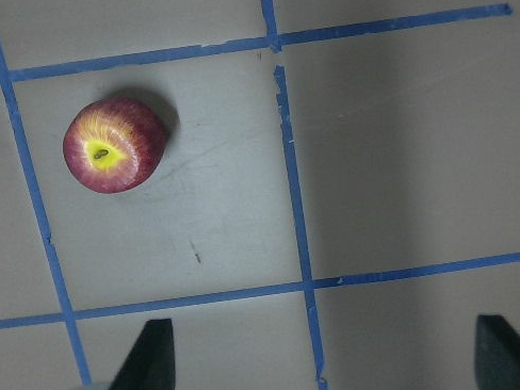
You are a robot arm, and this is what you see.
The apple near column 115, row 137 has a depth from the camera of 394 millimeters.
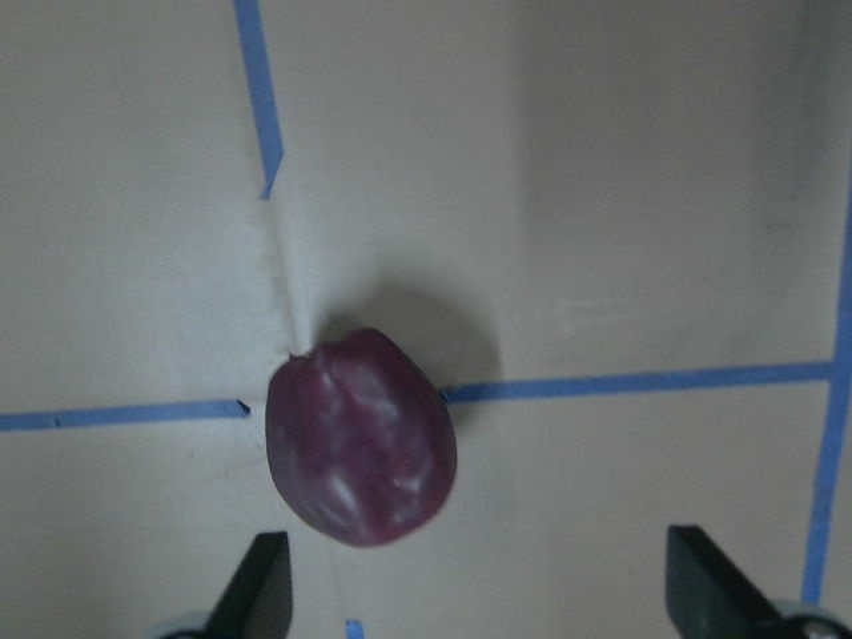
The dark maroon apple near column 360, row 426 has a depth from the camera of 247 millimeters.
